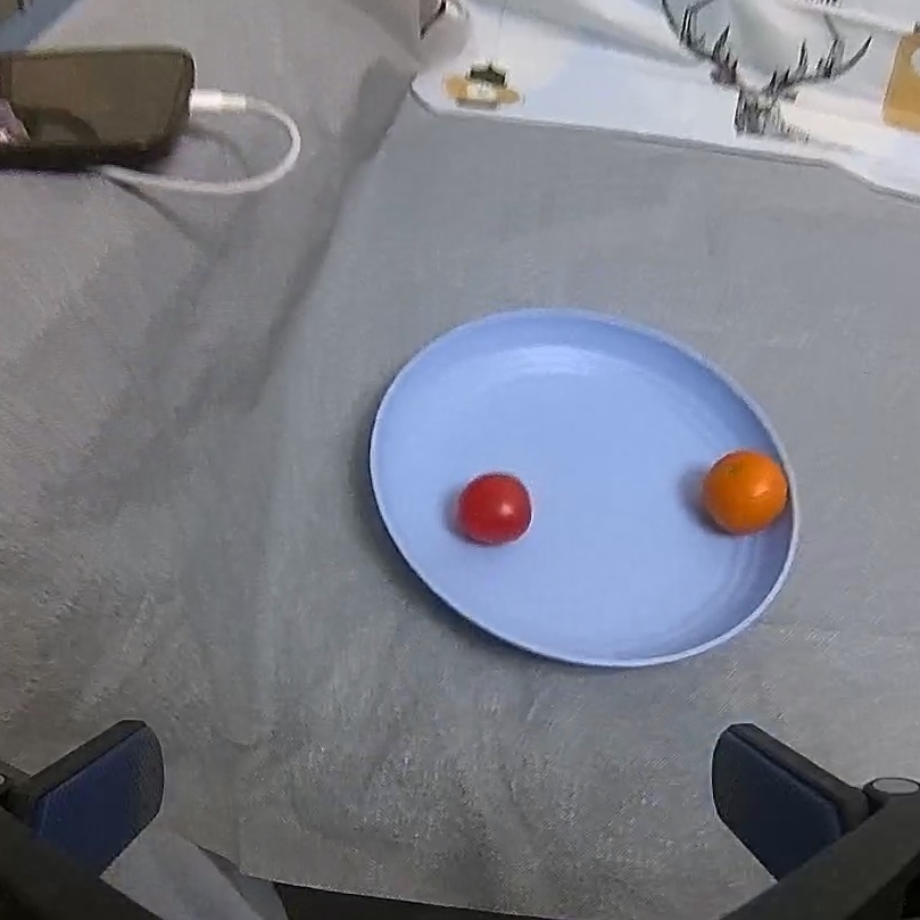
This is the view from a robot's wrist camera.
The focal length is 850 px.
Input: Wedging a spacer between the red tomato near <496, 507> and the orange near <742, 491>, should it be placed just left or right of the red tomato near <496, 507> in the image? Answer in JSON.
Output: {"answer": "right"}
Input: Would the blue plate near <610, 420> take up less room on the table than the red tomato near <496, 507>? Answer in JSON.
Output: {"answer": "no"}
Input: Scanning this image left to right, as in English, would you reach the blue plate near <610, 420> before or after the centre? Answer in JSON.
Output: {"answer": "after"}
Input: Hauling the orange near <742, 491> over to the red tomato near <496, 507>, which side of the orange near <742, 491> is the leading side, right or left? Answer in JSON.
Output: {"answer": "left"}
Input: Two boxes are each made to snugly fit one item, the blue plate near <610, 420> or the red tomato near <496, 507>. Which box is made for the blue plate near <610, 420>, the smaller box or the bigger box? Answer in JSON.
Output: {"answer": "the bigger box"}
